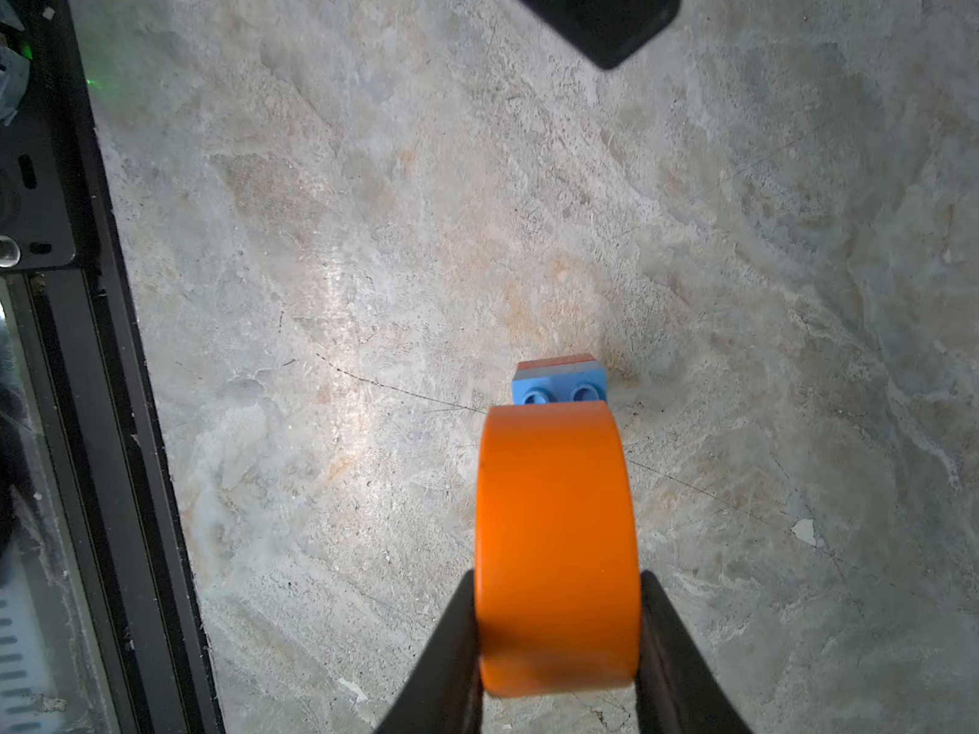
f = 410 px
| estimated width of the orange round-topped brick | 3 cm. |
